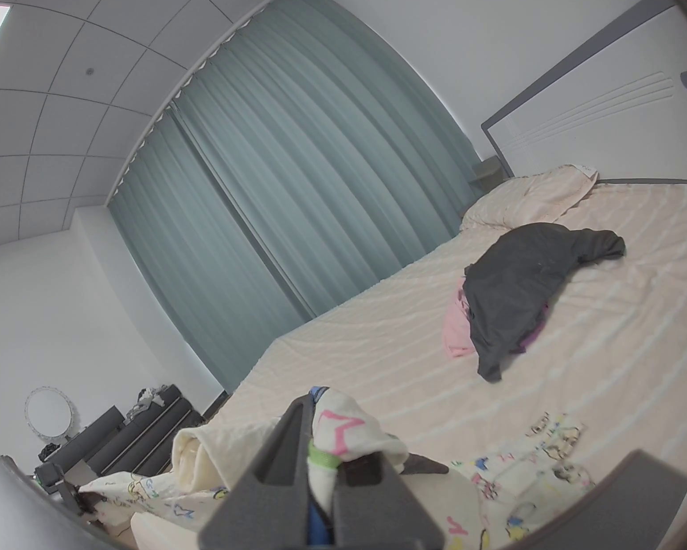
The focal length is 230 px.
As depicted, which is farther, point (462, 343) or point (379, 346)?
point (379, 346)

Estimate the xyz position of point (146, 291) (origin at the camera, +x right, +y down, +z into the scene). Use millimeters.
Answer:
(-2228, 186, 2025)

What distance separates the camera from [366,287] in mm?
1737

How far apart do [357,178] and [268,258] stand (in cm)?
92.6

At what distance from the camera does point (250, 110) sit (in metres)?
1.502

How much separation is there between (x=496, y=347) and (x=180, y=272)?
2.489m

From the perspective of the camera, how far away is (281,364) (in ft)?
3.661

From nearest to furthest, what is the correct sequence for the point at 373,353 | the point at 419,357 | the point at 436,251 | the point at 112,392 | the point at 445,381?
the point at 445,381
the point at 419,357
the point at 373,353
the point at 436,251
the point at 112,392

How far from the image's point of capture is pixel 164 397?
5.510ft

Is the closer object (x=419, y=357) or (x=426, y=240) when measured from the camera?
(x=419, y=357)

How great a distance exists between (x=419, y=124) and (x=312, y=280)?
1.412m

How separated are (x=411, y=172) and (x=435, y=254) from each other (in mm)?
679

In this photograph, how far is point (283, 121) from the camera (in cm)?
150.6

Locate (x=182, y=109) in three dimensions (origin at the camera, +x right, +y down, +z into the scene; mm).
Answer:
(-1470, -1599, 1548)

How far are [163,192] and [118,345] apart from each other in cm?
174.4

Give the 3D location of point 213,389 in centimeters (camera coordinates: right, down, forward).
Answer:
(-145.9, 132.9, 219.6)

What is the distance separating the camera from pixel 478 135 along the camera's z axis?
1.260 metres

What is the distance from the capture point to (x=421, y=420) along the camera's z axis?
39.3 centimetres

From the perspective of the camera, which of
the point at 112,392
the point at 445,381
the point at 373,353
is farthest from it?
the point at 112,392

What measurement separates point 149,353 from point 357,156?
2.679 metres

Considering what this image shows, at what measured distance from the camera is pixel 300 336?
4.495 feet

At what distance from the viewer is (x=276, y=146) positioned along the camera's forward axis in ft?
5.111

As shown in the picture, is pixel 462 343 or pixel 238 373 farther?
pixel 238 373
